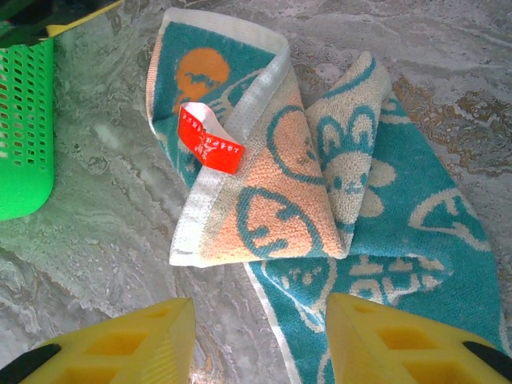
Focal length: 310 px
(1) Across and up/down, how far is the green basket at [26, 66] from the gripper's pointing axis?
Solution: Left: 0.187 metres, up: 0.058 metres.
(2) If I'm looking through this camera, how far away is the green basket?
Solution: 0.250 metres.
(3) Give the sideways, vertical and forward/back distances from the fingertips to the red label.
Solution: Left: 0.019 metres, up: 0.023 metres, forward: 0.080 metres.
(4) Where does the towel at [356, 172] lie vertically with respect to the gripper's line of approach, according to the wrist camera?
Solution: Up: 0.006 metres.
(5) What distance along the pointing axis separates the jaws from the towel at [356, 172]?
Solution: 0.097 metres.
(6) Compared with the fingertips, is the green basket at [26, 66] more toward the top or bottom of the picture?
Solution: Top.
